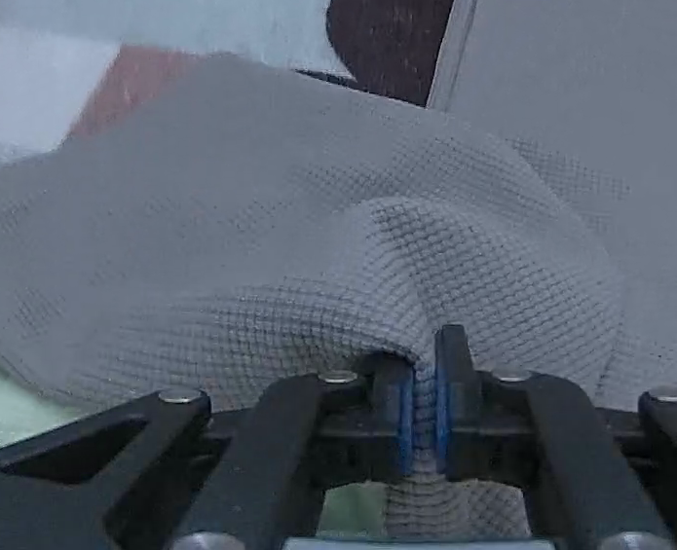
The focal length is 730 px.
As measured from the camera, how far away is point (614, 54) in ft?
1.003

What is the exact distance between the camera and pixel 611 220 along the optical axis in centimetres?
25.6

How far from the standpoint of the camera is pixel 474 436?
0.335 feet

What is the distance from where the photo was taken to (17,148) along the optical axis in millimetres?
289

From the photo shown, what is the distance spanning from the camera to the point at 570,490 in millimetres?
78

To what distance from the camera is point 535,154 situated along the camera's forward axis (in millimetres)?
272

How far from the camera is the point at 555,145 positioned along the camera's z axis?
0.905ft

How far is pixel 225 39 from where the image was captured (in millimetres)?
320

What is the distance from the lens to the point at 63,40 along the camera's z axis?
32.1 cm
